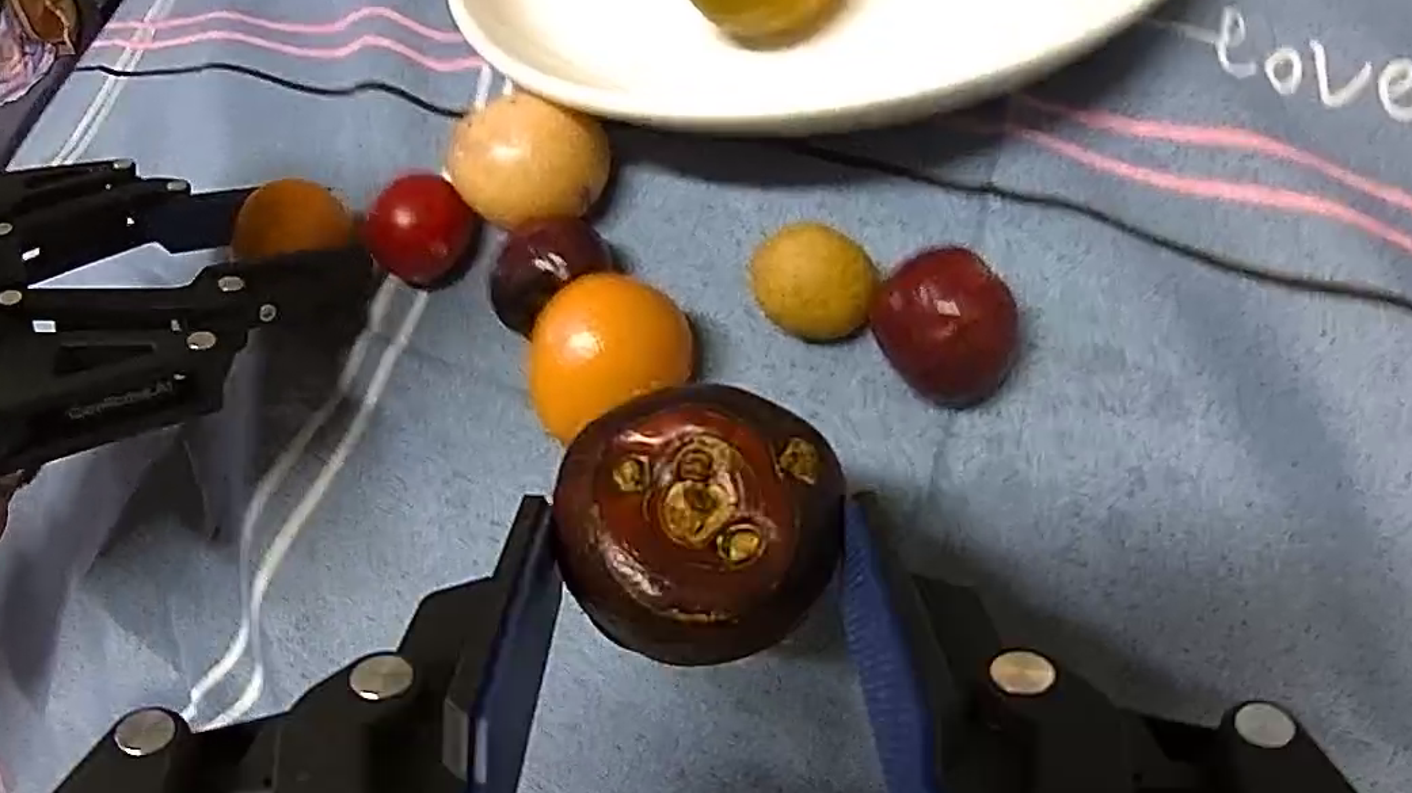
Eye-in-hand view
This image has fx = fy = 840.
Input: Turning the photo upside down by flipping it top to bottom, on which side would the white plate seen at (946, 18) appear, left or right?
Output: Right
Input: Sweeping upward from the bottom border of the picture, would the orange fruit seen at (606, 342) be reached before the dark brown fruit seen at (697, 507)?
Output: No
